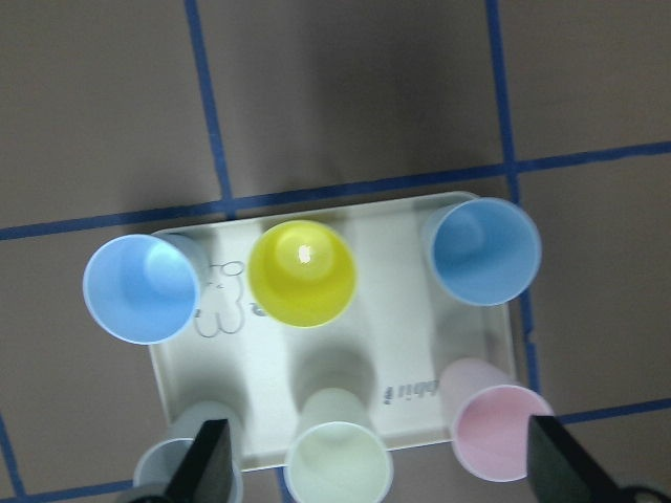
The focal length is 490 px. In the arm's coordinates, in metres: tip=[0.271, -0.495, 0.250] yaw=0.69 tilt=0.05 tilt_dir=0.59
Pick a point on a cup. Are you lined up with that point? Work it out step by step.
Cup: pixel (480, 243)
Where the gripper would land: (347, 307)
Error right in the picture ≈ 0.112 m
Error up in the picture ≈ 0.035 m
Picture right, in the arm's axes = (cos(yaw), sin(yaw)) = (cos(0.69), sin(0.69)) = (0.771, 0.637)
Picture up, in the arm's axes = (-sin(yaw), cos(yaw)) = (-0.637, 0.771)
Move = error right * picture right + error up * picture up = 0.112 * (0.771, 0.637) + 0.035 * (-0.637, 0.771) = (0.064, 0.098) m
Target = tip + move = (0.271, -0.495) + (0.064, 0.098) = (0.335, -0.397) m
Distance to move = sqrt(0.064^2 + 0.098^2) = 0.117 m
Lined up (within 0.02 m)? 0.117 >= 0.02, so no
